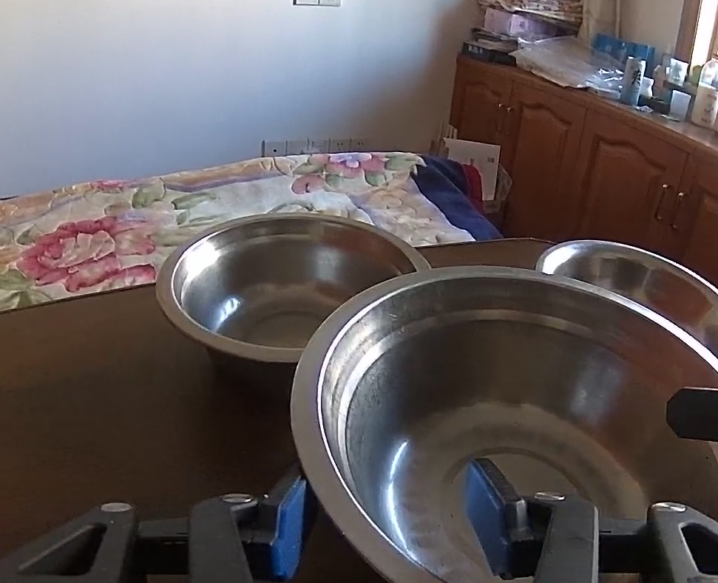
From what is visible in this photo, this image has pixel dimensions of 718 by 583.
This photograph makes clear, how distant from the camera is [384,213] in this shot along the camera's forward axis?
1120 mm

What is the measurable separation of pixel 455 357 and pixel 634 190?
135.1 centimetres

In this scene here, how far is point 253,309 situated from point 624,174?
1.36m

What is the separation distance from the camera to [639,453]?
19.1cm

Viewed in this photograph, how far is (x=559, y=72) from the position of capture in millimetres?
1541

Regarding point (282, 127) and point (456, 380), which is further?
point (282, 127)

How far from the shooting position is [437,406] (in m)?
0.21

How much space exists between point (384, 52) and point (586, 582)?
2.12 meters

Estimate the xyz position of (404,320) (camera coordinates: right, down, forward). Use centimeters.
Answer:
(1.7, 1.1, 20.9)

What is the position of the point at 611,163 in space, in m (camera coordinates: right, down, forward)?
(0.694, -0.372, 1.401)

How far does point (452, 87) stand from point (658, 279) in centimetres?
199.7

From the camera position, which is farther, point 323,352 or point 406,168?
point 406,168

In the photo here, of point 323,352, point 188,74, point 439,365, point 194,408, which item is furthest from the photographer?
point 188,74

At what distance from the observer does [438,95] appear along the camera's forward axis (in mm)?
2121

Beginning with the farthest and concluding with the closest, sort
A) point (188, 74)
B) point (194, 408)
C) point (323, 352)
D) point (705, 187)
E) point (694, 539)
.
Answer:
1. point (188, 74)
2. point (705, 187)
3. point (194, 408)
4. point (323, 352)
5. point (694, 539)

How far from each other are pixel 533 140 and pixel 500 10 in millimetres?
552

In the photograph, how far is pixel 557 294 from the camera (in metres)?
0.21

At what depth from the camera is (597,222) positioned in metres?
1.49

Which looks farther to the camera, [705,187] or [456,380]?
[705,187]

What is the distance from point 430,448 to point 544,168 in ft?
5.42

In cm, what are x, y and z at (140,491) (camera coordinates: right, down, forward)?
(-8.7, 7.6, 19.4)

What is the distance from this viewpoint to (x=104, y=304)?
300mm

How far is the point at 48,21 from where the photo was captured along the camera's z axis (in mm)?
1478
